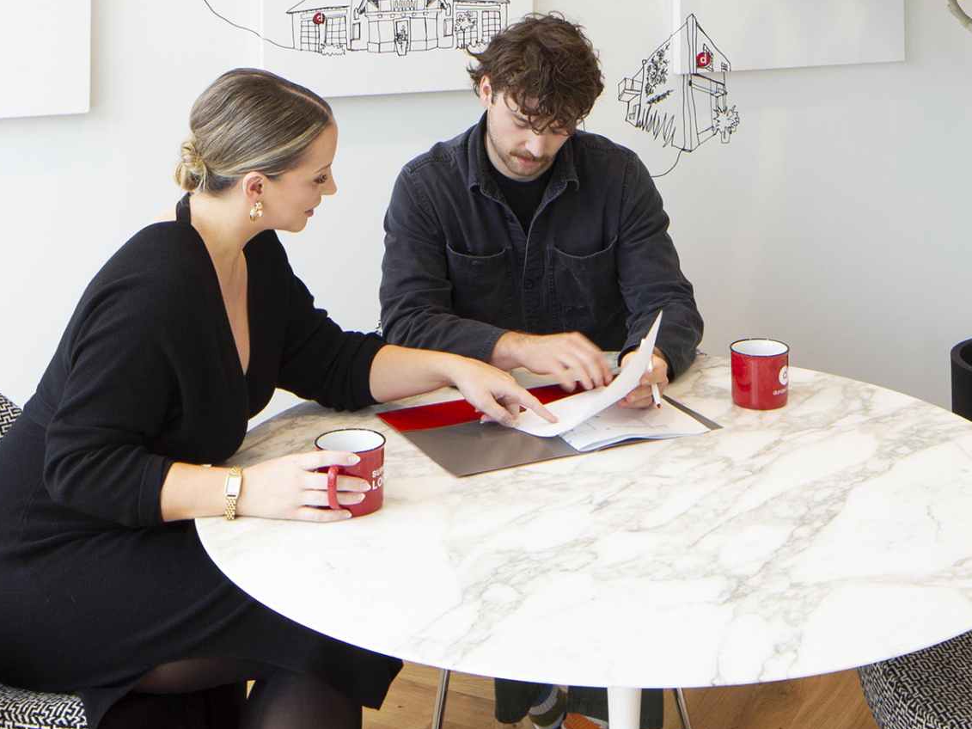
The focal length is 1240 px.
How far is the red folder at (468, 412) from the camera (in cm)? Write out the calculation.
Edge pixels: (385, 423), (573, 393)
Actual size ≈ 29.5 cm
Apparent size = √((573 − 385)² + (423 − 393)²) = 190 px
Depth = focal length × actual size / apparent size = 1240 × 29.5 / 190 = 192.5 cm
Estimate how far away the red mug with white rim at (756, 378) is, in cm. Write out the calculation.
Edge pixels: (759, 338), (759, 409)
Actual size ≈ 10.9 cm
Apparent size = 409 − 338 = 71 px
Depth = focal length × actual size / apparent size = 1240 × 10.9 / 71 = 190.4 cm
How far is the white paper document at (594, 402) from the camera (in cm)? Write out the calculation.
Edge pixels: (510, 427), (661, 316)
Actual size ≈ 27.3 cm
Apparent size = √((661 − 510)² + (427 − 316)²) = 187 px
Depth = focal length × actual size / apparent size = 1240 × 27.3 / 187 = 181.0 cm
